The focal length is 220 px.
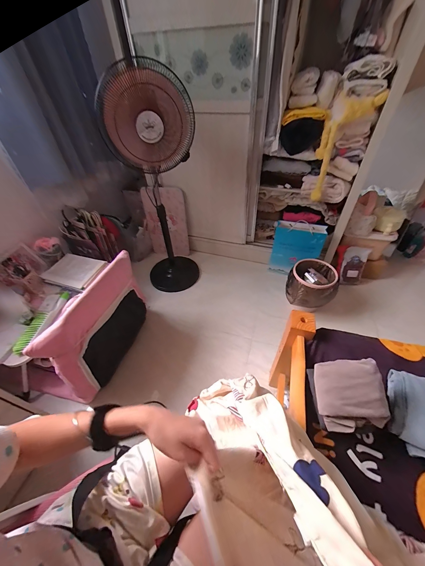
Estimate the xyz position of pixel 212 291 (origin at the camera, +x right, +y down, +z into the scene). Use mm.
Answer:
(-1, 57, 1456)

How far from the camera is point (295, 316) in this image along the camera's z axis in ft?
2.240

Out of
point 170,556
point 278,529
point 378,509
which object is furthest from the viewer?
point 378,509

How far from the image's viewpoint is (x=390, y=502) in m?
0.442

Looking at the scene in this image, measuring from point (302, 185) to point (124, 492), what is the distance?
1.370 meters

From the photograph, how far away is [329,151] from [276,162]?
0.245m

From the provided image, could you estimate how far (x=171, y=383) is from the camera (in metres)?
1.062

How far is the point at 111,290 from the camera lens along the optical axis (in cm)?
87.2

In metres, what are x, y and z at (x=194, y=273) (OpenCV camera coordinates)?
(-0.119, -0.060, 1.472)

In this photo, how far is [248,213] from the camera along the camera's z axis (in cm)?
141.7

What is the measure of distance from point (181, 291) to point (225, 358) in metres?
0.523

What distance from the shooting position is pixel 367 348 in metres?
0.642

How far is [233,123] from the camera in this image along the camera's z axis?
39.80 inches

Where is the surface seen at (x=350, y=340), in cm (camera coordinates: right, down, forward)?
(41.1, 17.2, 66.0)

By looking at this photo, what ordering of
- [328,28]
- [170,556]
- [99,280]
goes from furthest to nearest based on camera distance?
1. [328,28]
2. [99,280]
3. [170,556]

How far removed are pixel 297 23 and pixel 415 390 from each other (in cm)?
128.9

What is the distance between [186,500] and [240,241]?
51.81 inches

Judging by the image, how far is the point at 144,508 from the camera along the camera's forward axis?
0.386 metres

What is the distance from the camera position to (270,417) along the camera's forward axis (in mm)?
402

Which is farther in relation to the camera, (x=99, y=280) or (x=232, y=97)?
(x=232, y=97)

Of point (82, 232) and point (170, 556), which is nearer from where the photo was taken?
point (170, 556)

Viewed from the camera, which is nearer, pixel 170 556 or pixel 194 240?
pixel 170 556

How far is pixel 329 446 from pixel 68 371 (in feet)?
2.624
